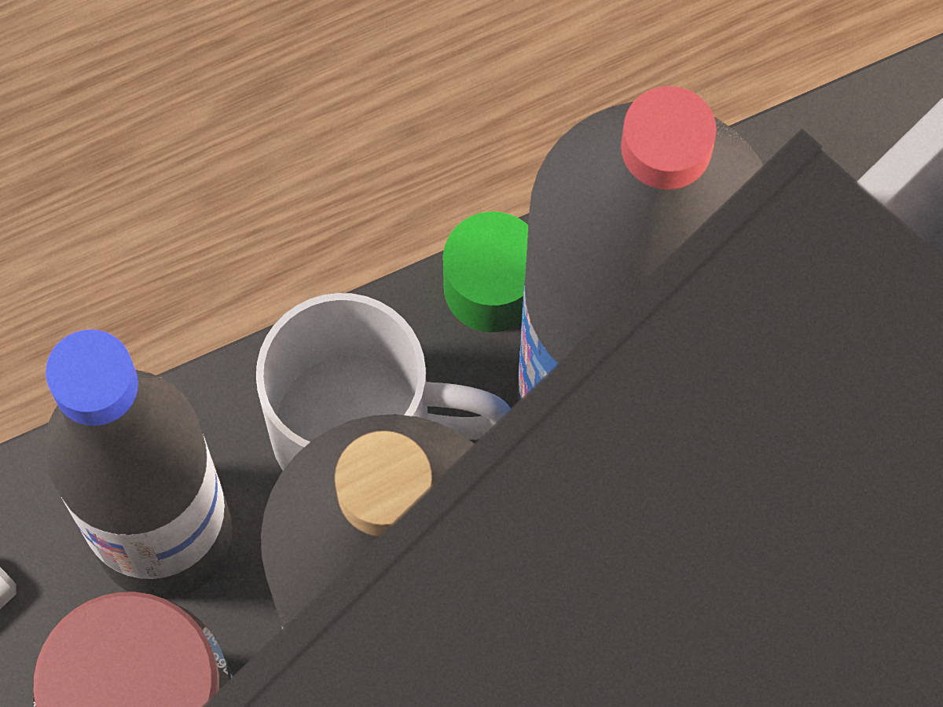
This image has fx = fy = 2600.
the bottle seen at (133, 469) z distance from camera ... 96 cm
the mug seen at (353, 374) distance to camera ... 114 cm
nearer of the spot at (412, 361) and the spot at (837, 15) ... The spot at (412, 361)
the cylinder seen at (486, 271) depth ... 112 cm
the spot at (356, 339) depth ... 112 cm
